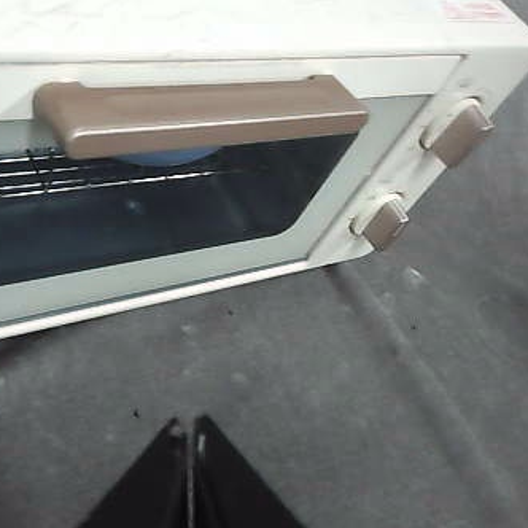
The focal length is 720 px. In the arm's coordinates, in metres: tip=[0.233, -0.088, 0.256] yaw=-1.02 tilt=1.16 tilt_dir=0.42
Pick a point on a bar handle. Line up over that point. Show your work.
Bar handle: pixel (145, 118)
Spot straight below the gripper: below the picture
Gap right in the picture ≈ -0.007 m
Gap up in the picture ≈ 0.141 m
Picture right, in the arm's axes = (cos(yaw), sin(yaw)) = (cos(-1.02), sin(-1.02)) = (0.523, -0.852)
Picture up, in the arm's axes = (-sin(yaw), cos(yaw)) = (0.852, 0.523)
Move = gap right · picture right + gap up · picture up = -0.007 · (0.523, -0.852) + 0.141 · (0.852, 0.523) = (0.116, 0.080) m
Target = tip + move = (0.233, -0.088) + (0.116, 0.080) = (0.349, -0.008) m
Length of the move = √(0.116² + 0.080²) = 0.141 m
Already lined up (within 0.02 m)? 0.141 ≥ 0.02, so no
